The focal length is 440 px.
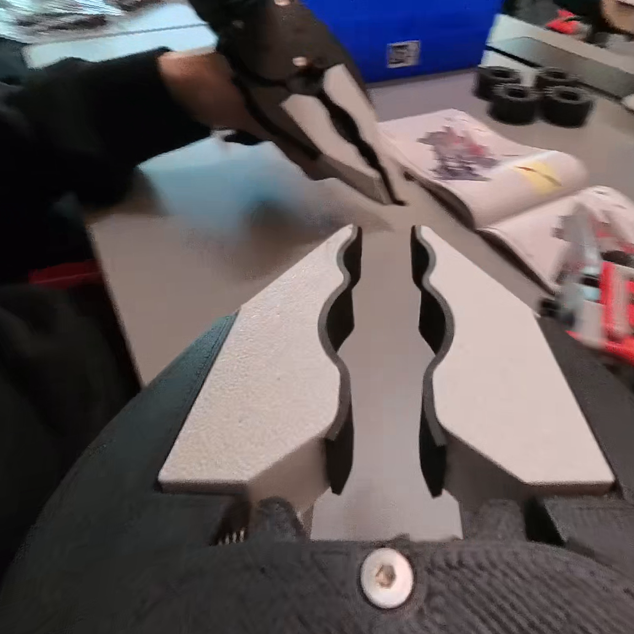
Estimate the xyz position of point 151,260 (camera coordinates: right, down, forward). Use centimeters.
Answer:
(-11.0, -4.4, 32.8)

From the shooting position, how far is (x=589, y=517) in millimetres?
58

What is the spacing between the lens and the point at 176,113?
13.33 inches

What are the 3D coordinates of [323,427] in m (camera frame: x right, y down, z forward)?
(0.002, 0.017, 0.074)

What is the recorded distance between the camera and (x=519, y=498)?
0.06 meters

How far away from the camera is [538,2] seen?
2.24m

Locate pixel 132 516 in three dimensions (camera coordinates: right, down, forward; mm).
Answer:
(-23, 25, 67)

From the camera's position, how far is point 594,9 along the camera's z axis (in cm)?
171.2

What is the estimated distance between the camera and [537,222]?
12.16 inches

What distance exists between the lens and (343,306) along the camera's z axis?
10.4 centimetres

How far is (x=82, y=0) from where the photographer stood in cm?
74.6

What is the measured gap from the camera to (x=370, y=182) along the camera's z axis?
308 millimetres
